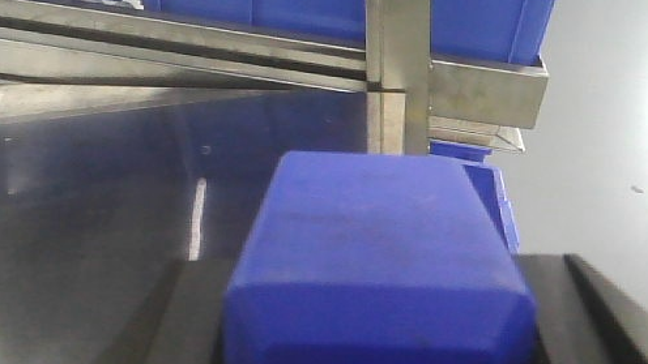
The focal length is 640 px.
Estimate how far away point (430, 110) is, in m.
0.718
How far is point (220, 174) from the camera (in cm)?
53.3
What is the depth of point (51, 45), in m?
0.674
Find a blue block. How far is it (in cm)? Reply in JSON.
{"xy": [378, 296], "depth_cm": 7.9}
